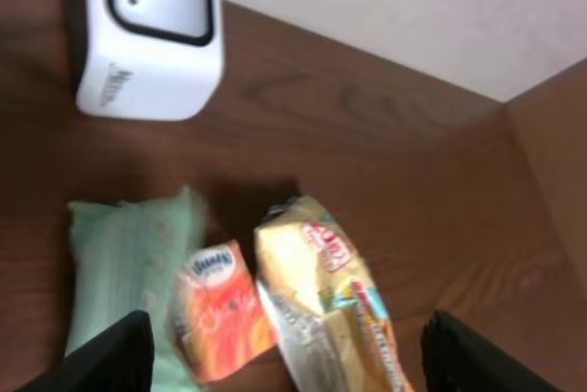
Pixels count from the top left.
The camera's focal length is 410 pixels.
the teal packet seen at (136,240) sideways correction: left 7.8 cm
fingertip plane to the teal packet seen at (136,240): 11.2 cm
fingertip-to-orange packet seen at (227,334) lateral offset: left 3.3 cm
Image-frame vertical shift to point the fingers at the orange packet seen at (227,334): down
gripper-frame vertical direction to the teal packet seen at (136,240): down
